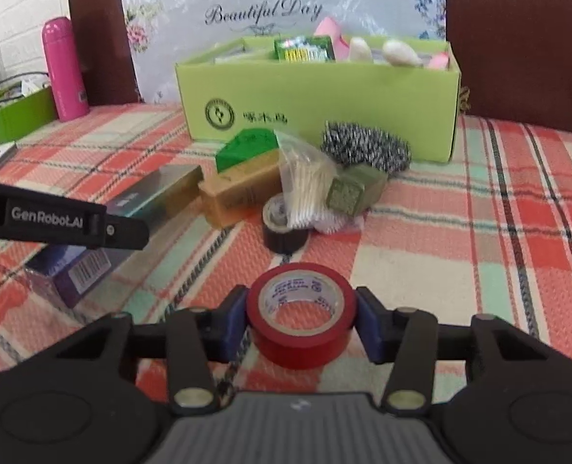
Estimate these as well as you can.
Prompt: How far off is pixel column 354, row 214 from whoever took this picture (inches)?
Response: It's about 9.1 in away.

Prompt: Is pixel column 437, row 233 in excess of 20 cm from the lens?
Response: Yes

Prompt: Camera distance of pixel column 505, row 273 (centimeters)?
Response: Around 20.0 cm.

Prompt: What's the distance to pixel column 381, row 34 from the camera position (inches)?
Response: 15.2 in.

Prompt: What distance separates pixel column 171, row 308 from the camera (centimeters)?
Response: Roughly 20.1 cm.

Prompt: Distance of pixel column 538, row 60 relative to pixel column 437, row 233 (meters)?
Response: It's about 0.307 m.

